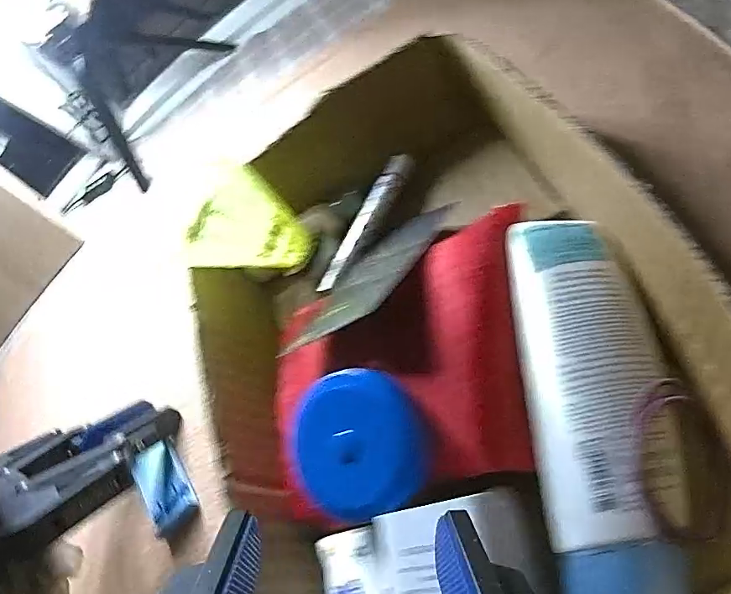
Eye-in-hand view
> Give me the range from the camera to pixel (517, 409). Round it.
16 centimeters
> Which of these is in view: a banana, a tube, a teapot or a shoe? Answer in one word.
Tube
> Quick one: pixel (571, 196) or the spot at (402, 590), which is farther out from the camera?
Pixel (571, 196)
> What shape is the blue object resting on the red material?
Round, like a disc
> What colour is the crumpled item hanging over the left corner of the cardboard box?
It is bright yellow.
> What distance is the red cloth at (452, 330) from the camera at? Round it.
17 centimeters
